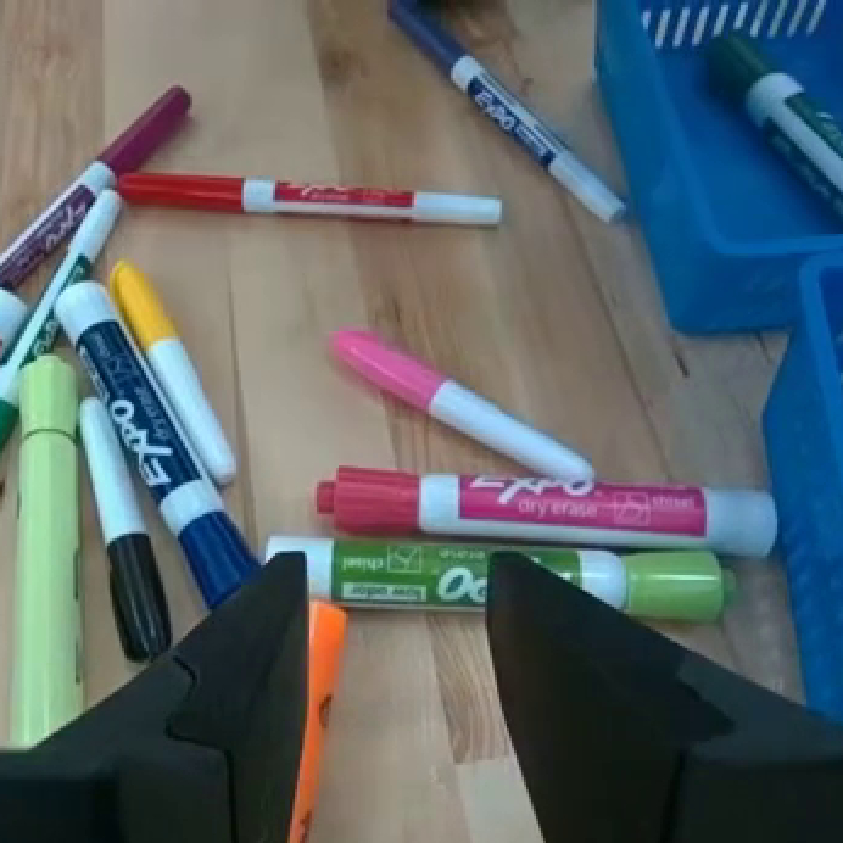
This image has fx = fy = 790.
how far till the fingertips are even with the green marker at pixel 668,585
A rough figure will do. 8 centimeters
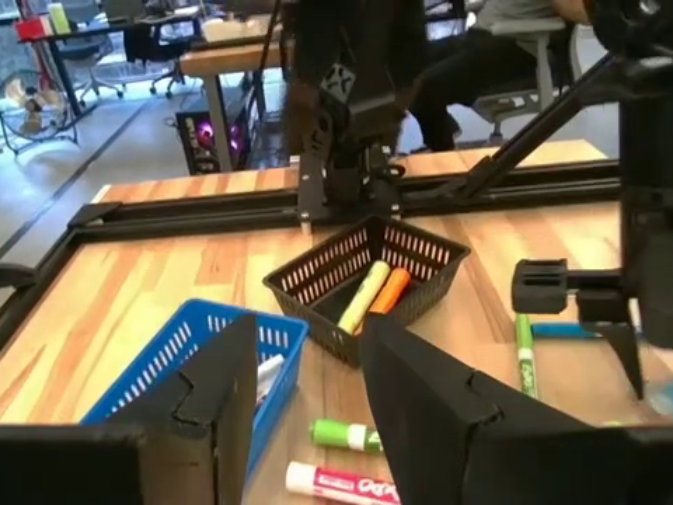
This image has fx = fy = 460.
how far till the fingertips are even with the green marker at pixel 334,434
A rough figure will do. 16 centimeters
